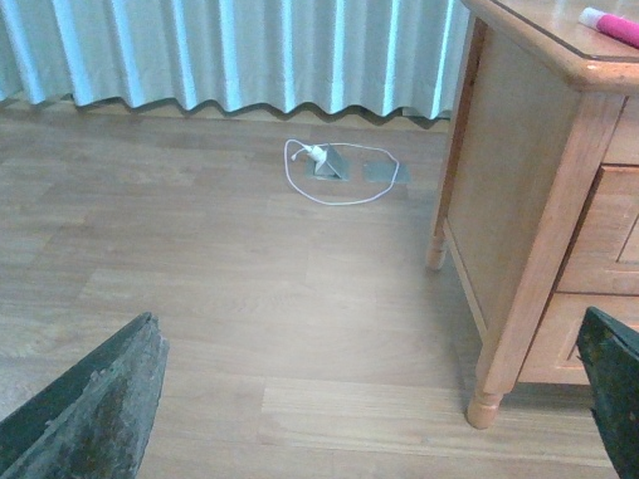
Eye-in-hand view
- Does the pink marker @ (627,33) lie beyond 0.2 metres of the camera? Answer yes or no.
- yes
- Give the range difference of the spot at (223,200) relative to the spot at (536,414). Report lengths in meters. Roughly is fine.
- 0.45 metres
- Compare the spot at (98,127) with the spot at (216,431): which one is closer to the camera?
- the spot at (216,431)
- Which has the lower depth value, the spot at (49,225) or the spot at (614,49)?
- the spot at (614,49)
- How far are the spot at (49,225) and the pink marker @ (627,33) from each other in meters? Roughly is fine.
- 1.06 metres
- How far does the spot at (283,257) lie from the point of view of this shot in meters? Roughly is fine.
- 1.02 metres
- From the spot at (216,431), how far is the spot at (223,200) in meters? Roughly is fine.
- 0.62 metres
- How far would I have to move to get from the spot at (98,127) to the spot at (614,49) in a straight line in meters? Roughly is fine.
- 1.41 metres
